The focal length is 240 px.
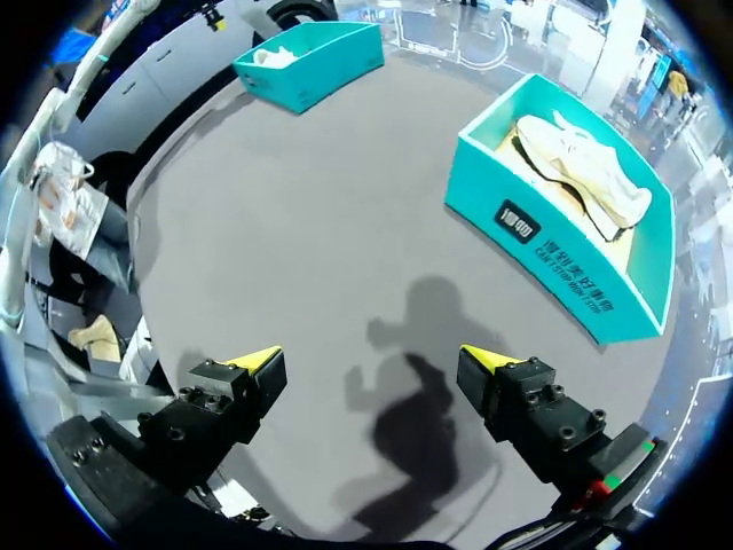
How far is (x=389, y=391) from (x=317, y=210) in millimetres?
297

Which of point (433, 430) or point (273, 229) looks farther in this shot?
point (273, 229)

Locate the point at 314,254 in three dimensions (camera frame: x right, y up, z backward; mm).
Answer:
(-88, 14, -363)

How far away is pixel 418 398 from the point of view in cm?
28.0

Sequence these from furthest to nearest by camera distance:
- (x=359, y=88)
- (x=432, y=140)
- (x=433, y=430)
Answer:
(x=359, y=88), (x=432, y=140), (x=433, y=430)

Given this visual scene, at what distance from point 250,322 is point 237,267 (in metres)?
0.102

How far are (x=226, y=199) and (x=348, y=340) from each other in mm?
385

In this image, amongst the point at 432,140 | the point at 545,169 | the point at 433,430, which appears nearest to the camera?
the point at 433,430

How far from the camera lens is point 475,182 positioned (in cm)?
26.3

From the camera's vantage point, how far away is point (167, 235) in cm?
44.2

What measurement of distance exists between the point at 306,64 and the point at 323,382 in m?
0.608

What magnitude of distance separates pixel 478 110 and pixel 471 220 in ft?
0.973

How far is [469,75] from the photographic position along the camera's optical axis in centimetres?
46.5

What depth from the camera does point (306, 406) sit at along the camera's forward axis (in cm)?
29.5

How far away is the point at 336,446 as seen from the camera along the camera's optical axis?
27.0 centimetres

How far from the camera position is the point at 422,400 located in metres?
0.278

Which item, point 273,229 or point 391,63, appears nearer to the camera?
point 273,229

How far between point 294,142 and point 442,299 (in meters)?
0.424

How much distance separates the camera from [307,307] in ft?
1.113

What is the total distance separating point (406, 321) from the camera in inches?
12.37

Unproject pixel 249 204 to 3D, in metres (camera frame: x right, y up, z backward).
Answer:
(-0.238, 0.115, -0.418)

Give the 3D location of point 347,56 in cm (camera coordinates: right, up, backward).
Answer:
(-6.0, 50.6, -43.0)

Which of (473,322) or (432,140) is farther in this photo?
(432,140)
